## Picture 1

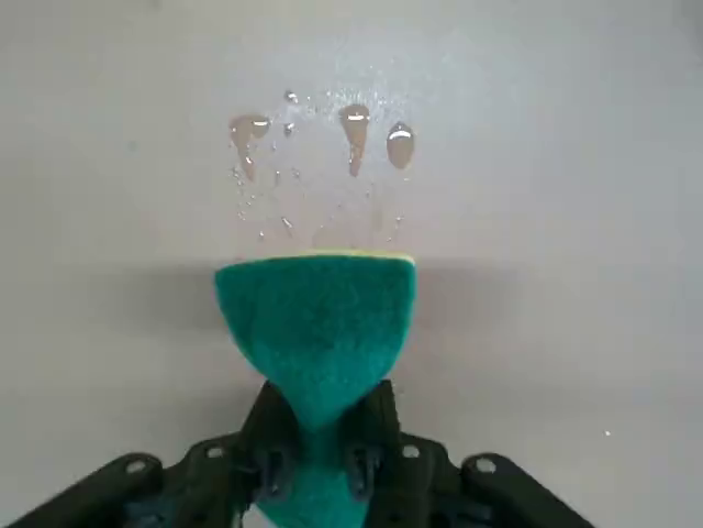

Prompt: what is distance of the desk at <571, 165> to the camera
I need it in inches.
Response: Roughly 7.2 in from the viewpoint.

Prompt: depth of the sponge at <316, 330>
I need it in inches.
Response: Close to 4.8 in.

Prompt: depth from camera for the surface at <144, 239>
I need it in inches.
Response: Somewhere near 7.4 in.

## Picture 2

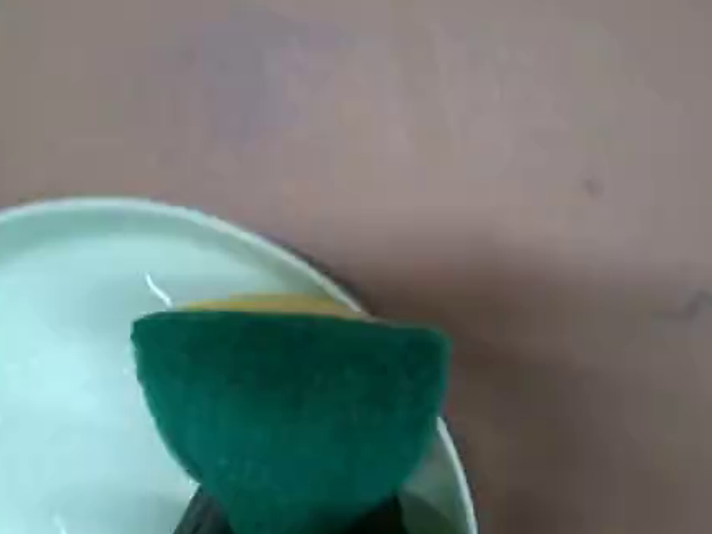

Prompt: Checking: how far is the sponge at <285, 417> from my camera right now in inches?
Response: It's about 4.5 in away.

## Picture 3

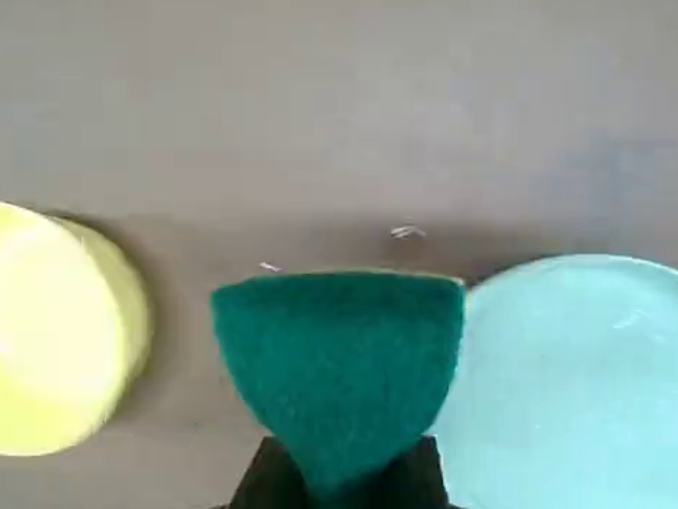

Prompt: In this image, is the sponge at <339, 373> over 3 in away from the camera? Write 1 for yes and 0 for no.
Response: 1

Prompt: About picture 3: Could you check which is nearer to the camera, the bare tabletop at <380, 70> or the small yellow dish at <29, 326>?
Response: The bare tabletop is closest.

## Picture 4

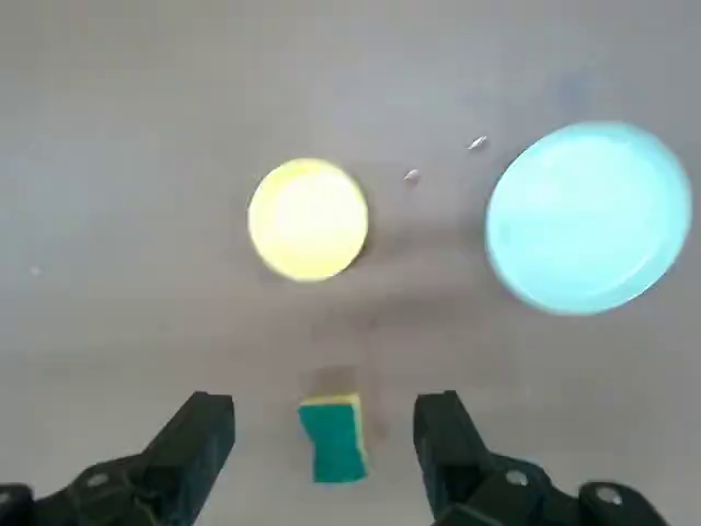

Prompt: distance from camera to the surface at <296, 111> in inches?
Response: 17.5 in, roughly.

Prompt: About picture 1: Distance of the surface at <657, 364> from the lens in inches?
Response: It's roughly 7.7 in from the lens.

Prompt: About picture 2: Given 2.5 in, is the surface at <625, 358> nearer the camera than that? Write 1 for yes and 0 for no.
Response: 0

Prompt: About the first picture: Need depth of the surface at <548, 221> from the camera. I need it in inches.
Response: Roughly 7.3 in from the viewpoint.

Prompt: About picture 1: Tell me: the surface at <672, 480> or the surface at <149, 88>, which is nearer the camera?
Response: Looks like the surface at <149, 88>.

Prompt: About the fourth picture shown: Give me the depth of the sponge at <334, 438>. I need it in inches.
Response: It's about 19.4 in away.

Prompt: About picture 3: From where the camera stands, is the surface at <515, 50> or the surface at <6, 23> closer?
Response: I'd say the surface at <515, 50>.

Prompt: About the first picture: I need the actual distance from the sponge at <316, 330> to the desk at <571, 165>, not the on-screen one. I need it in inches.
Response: About 5.3 in apart.

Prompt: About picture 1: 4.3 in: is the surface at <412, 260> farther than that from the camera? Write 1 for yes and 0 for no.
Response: 1

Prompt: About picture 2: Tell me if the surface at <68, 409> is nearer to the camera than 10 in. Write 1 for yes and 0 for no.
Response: 1

